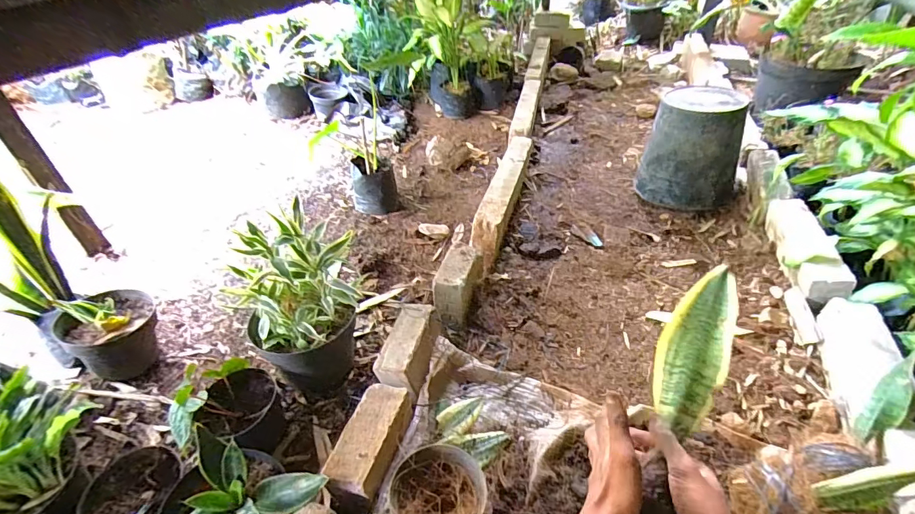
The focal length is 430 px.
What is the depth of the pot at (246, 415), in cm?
83.3
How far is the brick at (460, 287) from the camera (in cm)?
109.2
